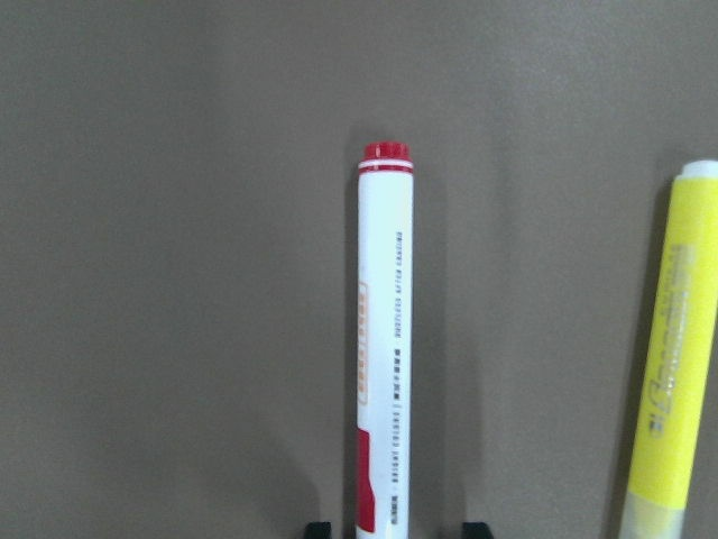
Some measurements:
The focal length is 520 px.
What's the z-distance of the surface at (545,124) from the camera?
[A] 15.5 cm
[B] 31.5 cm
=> [A] 15.5 cm
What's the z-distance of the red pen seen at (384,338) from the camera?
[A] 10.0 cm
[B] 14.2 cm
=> [B] 14.2 cm
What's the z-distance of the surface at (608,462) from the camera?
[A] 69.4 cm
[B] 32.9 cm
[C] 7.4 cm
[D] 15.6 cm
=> [D] 15.6 cm
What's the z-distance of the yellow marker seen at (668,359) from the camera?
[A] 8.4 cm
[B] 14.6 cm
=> [B] 14.6 cm
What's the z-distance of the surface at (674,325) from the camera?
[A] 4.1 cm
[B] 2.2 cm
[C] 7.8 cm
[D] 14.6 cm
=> [D] 14.6 cm
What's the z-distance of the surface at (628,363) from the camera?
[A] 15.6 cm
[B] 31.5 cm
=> [A] 15.6 cm
